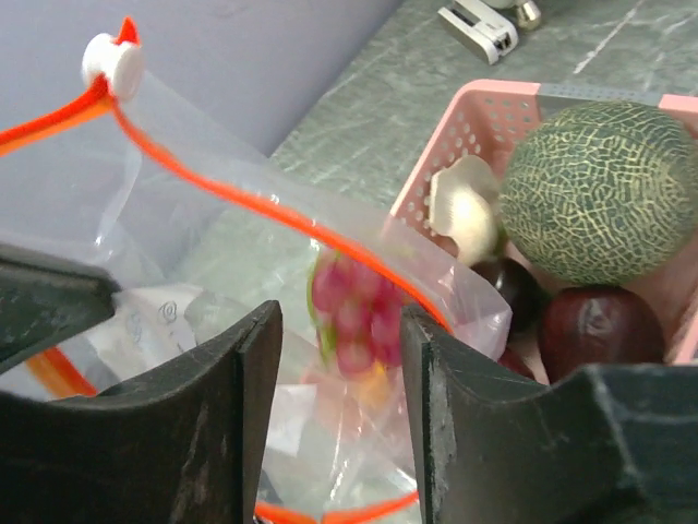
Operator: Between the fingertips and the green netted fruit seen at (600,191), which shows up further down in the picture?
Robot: The fingertips
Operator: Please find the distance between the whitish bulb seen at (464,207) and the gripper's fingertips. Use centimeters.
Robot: ~22.1 centimeters
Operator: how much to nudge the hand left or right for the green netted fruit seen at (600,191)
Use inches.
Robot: Right by 5.3 inches
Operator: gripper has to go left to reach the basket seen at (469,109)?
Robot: No
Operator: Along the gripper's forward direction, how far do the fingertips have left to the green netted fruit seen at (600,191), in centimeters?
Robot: ~9.3 centimeters
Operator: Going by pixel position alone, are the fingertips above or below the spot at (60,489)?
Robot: Above
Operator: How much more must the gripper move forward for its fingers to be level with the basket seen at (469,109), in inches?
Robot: ~9.7 inches
